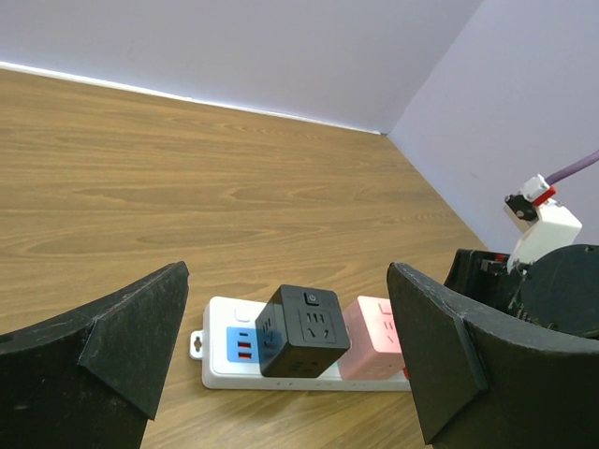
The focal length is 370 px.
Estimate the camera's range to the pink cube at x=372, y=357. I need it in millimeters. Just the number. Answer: 320
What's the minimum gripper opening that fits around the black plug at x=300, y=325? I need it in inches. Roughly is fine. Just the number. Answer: 3
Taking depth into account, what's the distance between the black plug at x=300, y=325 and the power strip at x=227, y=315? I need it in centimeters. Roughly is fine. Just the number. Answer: 8
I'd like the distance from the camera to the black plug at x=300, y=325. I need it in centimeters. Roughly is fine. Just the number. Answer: 30
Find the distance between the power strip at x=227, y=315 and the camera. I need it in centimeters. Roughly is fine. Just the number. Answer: 34
